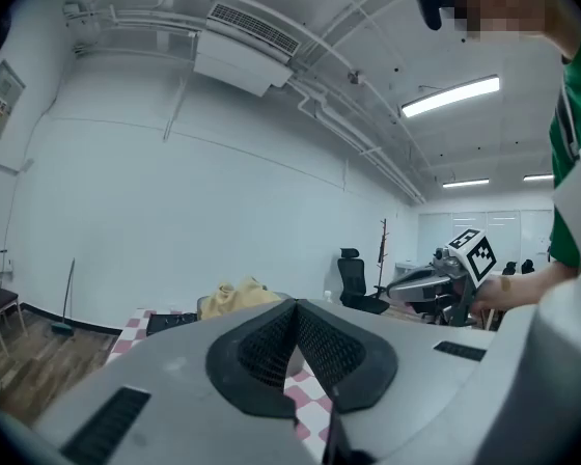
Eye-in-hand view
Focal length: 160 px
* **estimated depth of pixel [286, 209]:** 6 ft
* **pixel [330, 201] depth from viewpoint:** 8 ft
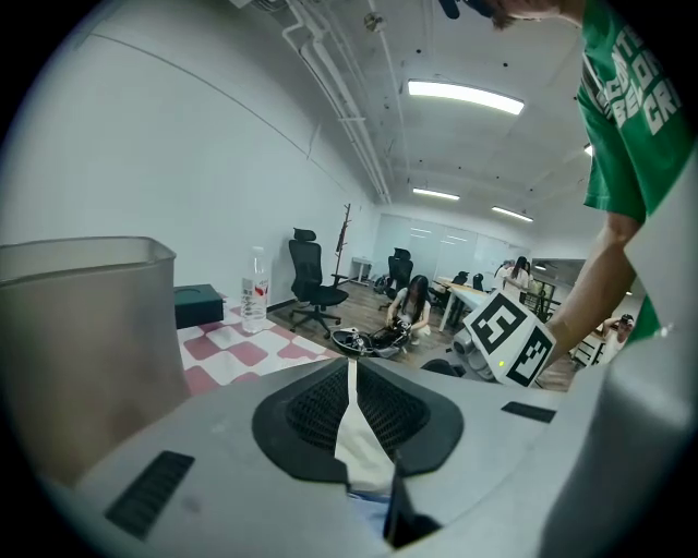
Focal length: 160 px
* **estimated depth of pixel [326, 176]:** 8 ft
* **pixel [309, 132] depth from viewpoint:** 6 ft
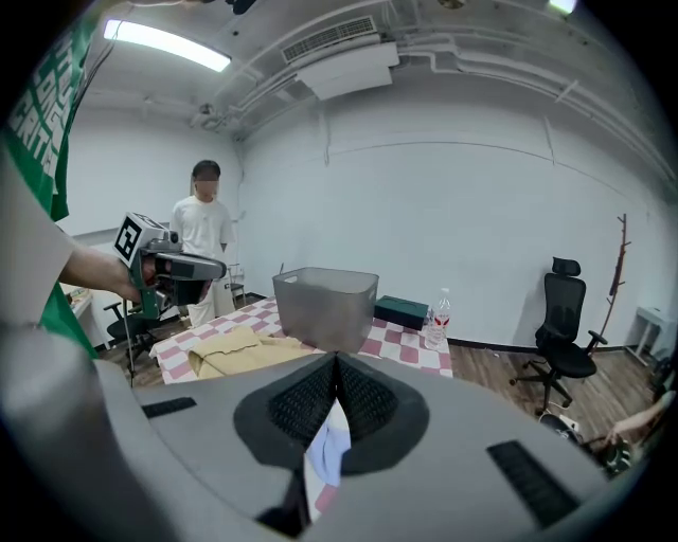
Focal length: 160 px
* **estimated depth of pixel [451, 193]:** 4 ft
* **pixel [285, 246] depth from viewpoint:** 7 ft
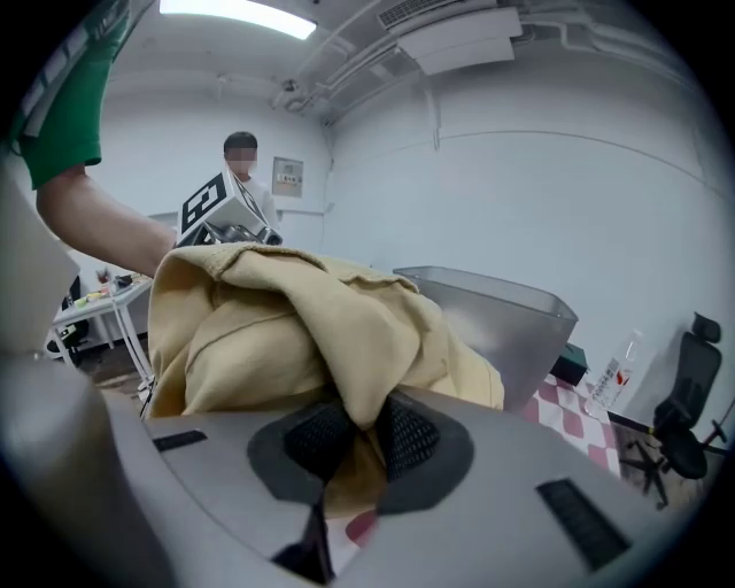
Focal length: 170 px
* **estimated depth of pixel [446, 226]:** 5 ft
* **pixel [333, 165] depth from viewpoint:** 8 ft
